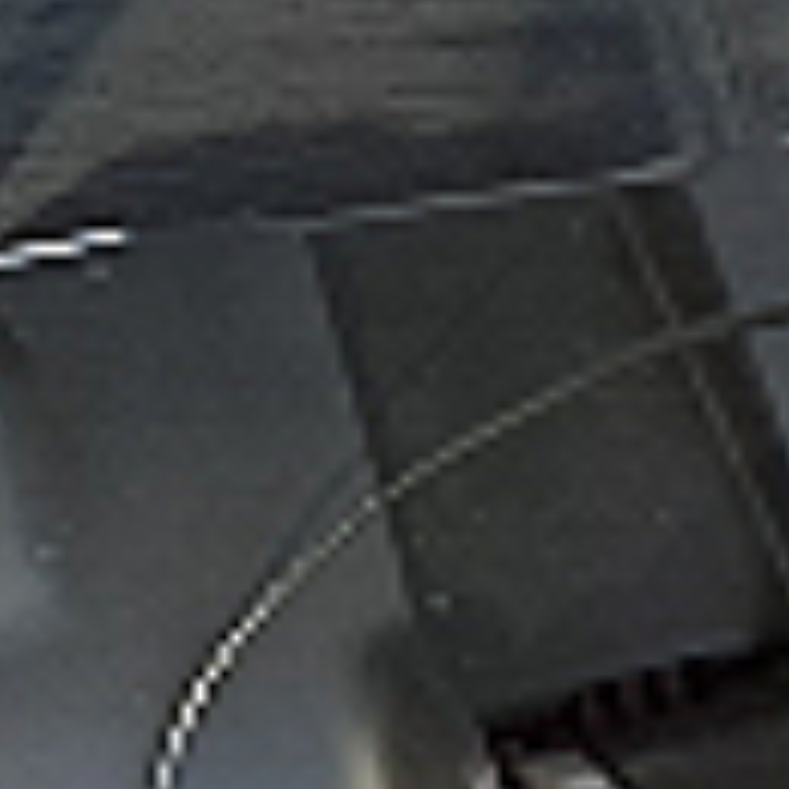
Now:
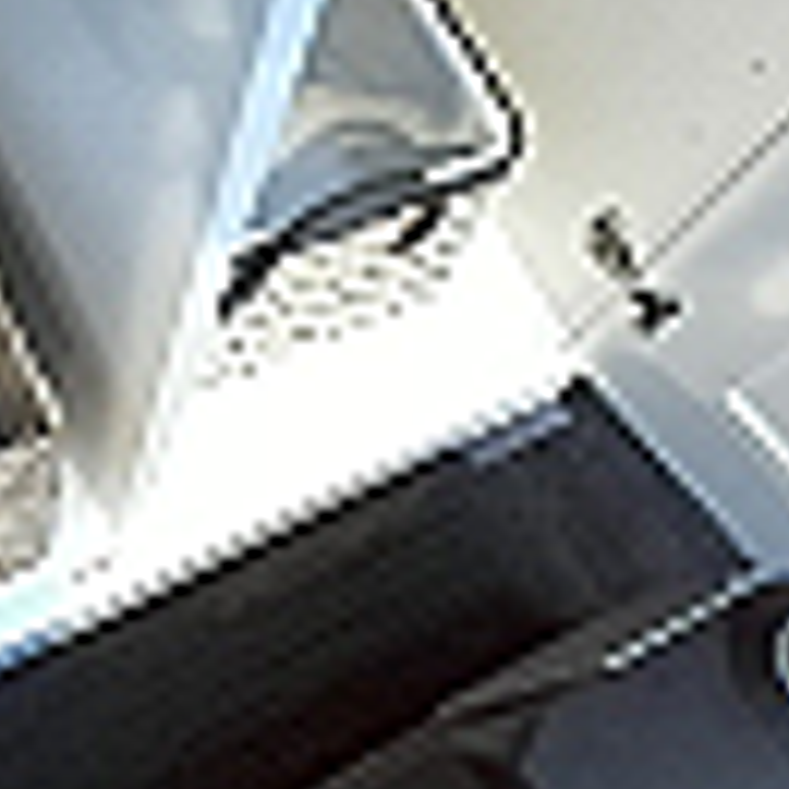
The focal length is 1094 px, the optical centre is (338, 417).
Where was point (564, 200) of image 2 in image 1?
out of view
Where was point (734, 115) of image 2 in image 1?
out of view
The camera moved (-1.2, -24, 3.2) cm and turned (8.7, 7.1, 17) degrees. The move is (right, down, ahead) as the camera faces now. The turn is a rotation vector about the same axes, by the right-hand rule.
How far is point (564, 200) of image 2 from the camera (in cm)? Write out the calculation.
In image 1: out of view, so can't triangulate
Estimated depth ≈ 82.5 cm
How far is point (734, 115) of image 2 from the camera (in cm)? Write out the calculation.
In image 1: out of view, so can't triangulate
Estimated depth ≈ 67.8 cm
